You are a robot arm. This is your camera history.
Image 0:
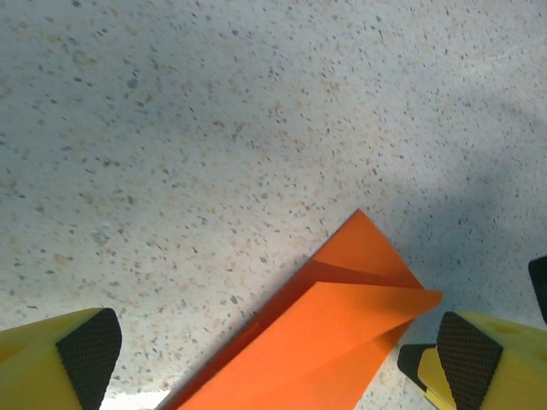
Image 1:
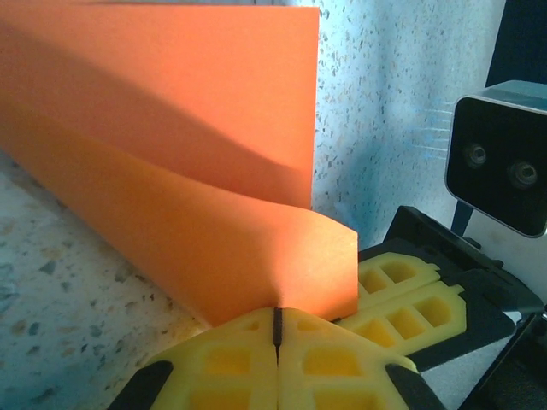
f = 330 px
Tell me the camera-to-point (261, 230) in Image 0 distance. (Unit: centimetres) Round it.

18

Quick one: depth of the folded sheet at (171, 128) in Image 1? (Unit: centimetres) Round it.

6

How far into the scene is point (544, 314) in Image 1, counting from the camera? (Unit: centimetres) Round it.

11

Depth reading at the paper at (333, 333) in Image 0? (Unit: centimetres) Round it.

19

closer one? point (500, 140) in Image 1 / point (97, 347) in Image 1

point (97, 347) in Image 1

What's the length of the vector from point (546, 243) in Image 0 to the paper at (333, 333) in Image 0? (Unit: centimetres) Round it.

28

